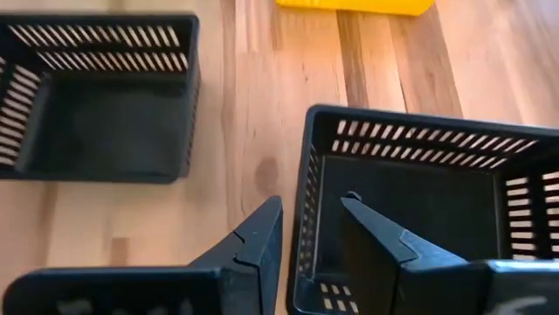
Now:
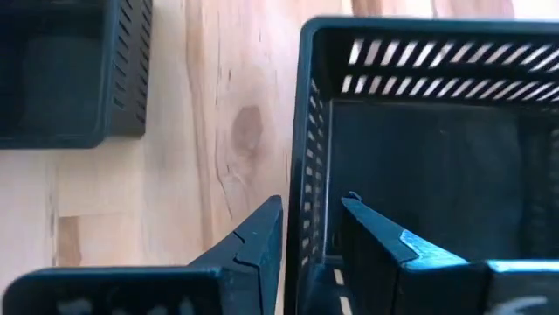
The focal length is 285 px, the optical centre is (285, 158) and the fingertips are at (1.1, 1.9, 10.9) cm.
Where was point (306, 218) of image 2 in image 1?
[303, 238]
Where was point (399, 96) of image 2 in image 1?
[374, 156]
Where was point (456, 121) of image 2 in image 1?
[420, 175]
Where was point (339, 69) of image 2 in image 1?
[330, 136]
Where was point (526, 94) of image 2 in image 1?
[471, 161]
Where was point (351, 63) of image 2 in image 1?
[339, 133]
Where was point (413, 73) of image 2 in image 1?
[383, 142]
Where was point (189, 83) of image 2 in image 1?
[224, 138]
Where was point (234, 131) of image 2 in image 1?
[257, 175]
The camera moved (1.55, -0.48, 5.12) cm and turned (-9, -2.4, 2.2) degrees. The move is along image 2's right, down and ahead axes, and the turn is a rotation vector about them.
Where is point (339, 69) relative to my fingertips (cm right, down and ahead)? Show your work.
In image 1: (330, 136)
Lens distortion: small
Corrected for the turn = (330, 136) rotated by (9, 2.4, -2.2) degrees = (342, 88)
Parallax in y = 88 − 69 = 19 px
Pixels from centre = 88 − 158 = -70 px
Depth = (focal length × move down − pixels from centre × move ahead) / parallax = (285 × (-0.48) − (-70) × 5.12) / 19 = (-136.8 − (-358.4)) / 19 = 221.6 / 19 = 11.7 cm
Right of the camera = (x − centre x) × depth / focal length = (339 − 285) × 11.7 / 285 = 2.2 cm
Down from the camera = (y − centre y) × depth / focal length = (69 − 158) × 11.7 / 285 = -3.7 cm
Offset = (right, down, depth) − fingertips = (2.2, -3.7, 11.7) − (1.1, 1.9, 10.9) = (1.1, -5.6, 0.8) cm
Between the fingers? no
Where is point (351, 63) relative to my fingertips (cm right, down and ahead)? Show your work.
In image 1: (339, 133)
Lens distortion: small
Corrected for the turn = (339, 133) rotated by (9, 2.4, -2.2) degrees = (351, 84)
Parallax in y = 84 − 63 = 21 px
Pixels from centre = 84 − 158 = -74 px
Depth = (focal length × move down − pixels from centre × move ahead) / parallax = (285 × (-0.48) − (-74) × 5.12) / 21 = (-136.8 − (-378.88)) / 21 = 242.08 / 21 = 11.5 cm
Right of the camera = (x − centre x) × depth / focal length = (351 − 285) × 11.5 / 285 = 2.7 cm
Down from the camera = (y − centre y) × depth / focal length = (63 − 158) × 11.5 / 285 = -3.8 cm
Offset = (right, down, depth) − fingertips = (2.7, -3.8, 11.5) − (1.1, 1.9, 10.9) = (1.6, -5.7, 0.6) cm
Between the fingers? no
